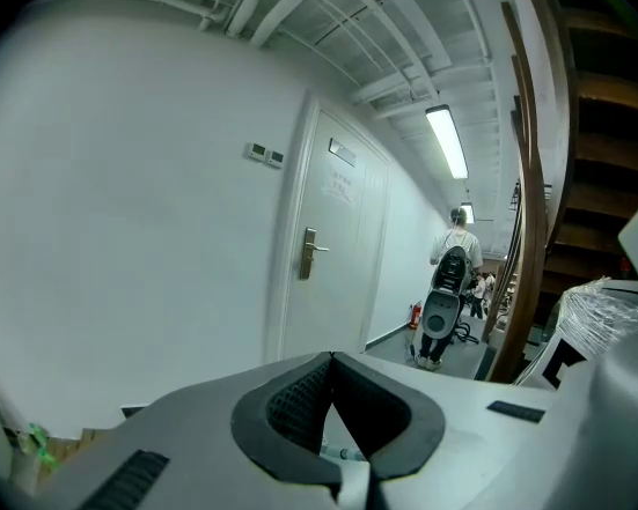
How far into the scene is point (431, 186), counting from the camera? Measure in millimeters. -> 3015
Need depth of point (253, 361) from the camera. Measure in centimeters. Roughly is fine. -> 108
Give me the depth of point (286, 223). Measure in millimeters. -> 1137
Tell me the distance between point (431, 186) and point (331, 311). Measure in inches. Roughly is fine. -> 126
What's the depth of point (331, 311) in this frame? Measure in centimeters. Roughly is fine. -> 153
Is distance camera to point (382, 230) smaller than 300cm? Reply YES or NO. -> YES
